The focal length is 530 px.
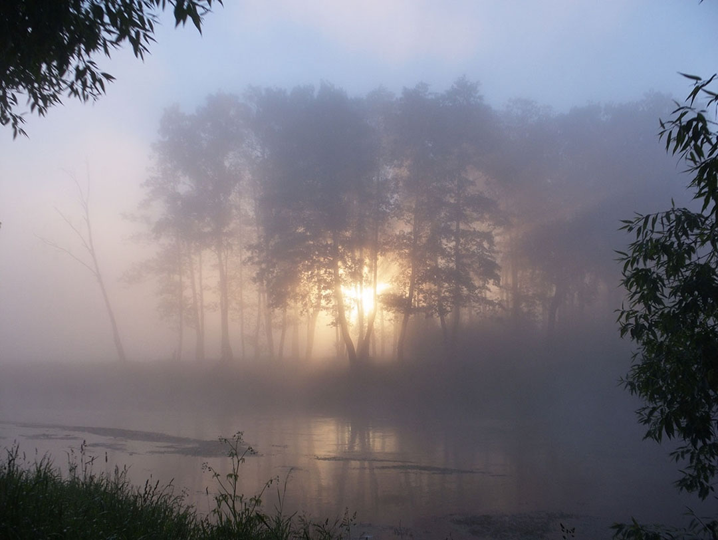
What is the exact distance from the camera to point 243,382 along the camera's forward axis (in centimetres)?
2577

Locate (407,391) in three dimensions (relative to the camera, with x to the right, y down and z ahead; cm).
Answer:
(221, 555, 2406)

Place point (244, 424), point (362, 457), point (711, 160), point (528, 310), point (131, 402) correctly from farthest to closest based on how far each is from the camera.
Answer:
1. point (528, 310)
2. point (131, 402)
3. point (244, 424)
4. point (362, 457)
5. point (711, 160)

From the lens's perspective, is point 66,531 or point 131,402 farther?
point 131,402

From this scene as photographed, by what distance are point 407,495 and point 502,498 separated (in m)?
1.91

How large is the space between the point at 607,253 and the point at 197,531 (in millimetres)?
31345

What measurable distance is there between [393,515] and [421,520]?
51cm

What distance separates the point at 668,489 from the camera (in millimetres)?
11641

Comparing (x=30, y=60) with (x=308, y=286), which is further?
(x=308, y=286)

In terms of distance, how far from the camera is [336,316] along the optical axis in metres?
27.1

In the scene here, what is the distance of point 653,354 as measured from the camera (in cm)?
618

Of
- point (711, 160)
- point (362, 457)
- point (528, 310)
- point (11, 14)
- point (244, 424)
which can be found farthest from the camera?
point (528, 310)

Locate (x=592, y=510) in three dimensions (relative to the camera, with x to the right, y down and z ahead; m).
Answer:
(4.46, 4.59, 10.04)

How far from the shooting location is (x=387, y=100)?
29.9 meters

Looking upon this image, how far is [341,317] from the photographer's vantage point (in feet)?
86.5

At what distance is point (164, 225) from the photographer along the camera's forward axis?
3122 centimetres

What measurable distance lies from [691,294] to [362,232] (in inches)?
913

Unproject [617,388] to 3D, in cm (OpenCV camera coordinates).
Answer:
(1253, 574, 2544)

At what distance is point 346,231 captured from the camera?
27344mm

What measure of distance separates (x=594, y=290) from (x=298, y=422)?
21.7m

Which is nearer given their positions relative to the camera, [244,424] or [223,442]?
[223,442]

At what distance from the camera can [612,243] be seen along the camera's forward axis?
104ft

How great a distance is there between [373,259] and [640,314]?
2245 cm
